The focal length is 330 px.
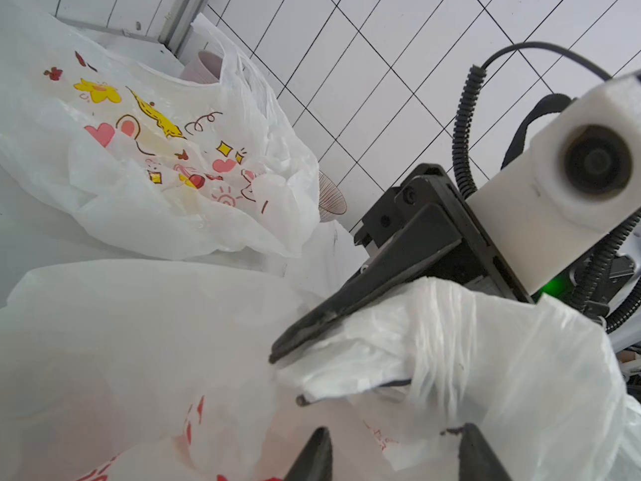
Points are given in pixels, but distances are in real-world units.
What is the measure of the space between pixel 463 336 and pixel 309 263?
0.421 metres

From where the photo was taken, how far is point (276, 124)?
1.692ft

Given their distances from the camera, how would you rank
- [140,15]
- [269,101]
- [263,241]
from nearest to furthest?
[263,241] < [269,101] < [140,15]

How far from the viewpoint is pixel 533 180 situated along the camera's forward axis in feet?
0.385

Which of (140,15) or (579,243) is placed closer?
(579,243)

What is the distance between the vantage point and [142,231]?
341 millimetres

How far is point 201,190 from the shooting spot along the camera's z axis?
0.419m

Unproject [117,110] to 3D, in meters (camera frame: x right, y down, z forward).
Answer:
(-0.206, -0.127, 0.401)

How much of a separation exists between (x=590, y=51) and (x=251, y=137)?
21.69 inches

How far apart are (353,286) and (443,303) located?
0.106ft

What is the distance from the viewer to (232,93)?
0.495 meters

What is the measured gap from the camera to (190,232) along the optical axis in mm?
368

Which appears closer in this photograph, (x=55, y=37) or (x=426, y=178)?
(x=426, y=178)

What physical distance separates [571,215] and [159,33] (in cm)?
79.2

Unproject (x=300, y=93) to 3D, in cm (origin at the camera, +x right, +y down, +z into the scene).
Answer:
(-3.1, -26.8, 67.9)

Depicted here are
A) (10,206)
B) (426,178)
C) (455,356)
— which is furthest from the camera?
(10,206)

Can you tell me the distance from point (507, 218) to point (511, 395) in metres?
0.072

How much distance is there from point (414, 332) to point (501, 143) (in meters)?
0.588

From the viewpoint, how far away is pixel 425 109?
23.65 inches

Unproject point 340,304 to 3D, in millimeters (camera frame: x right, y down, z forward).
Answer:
(8, 21, 115)

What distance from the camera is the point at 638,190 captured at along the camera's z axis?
0.080 m

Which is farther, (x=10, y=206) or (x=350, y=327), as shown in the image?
(x=10, y=206)

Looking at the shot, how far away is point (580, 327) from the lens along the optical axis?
0.093m
